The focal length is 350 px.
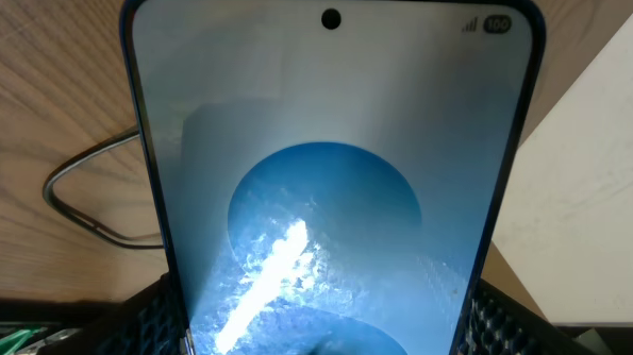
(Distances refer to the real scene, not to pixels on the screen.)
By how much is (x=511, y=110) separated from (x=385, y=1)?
3.3cm

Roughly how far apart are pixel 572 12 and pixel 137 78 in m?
0.41

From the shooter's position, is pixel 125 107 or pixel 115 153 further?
pixel 115 153

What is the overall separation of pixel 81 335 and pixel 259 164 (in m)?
0.05

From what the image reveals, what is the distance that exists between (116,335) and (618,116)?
0.61 metres

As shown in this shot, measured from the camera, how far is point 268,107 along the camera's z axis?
0.232 ft

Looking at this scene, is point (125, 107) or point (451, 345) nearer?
point (451, 345)

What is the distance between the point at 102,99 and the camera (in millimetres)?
197

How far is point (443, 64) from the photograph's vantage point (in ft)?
0.21

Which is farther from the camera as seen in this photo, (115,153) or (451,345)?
(115,153)

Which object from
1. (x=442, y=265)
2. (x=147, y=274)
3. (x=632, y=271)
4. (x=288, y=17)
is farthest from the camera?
(x=632, y=271)

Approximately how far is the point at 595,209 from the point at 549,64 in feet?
1.05

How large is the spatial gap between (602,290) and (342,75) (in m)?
0.83

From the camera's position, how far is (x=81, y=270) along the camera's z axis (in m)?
0.36

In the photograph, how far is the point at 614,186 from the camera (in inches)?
20.33

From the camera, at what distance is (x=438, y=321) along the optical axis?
9.2cm

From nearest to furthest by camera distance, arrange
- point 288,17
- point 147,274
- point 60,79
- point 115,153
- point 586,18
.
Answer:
1. point 288,17
2. point 60,79
3. point 115,153
4. point 586,18
5. point 147,274

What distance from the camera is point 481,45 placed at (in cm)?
6.4

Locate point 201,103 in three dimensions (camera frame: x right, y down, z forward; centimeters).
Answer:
(-2.3, -1.5, 7.1)

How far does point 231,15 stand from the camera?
6.4 centimetres

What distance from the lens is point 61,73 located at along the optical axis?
175mm

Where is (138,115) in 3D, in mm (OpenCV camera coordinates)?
(-37, -13, 73)

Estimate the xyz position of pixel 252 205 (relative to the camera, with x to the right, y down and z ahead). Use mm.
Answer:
(-15, 6, 80)
